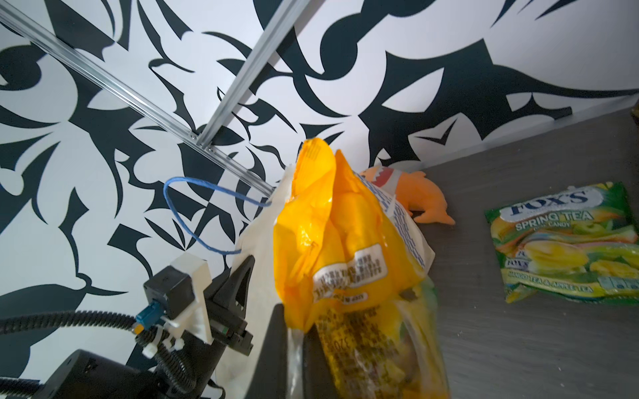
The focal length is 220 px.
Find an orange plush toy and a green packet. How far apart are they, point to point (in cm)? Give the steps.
Orange plush toy: at (420, 196), depth ≈ 42.6 cm
Green packet: at (564, 237), depth ≈ 27.4 cm
Difference in the image plane ≈ 11.2 cm
Depth difference = 42.6 − 27.4 = 15.2 cm
Straight-line distance = √(difference in the image plane² + depth difference²) = √(11.2² + 15.2²) = 18.9 cm
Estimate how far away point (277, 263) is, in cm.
9.7
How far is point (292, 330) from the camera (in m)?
0.074
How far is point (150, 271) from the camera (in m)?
0.609
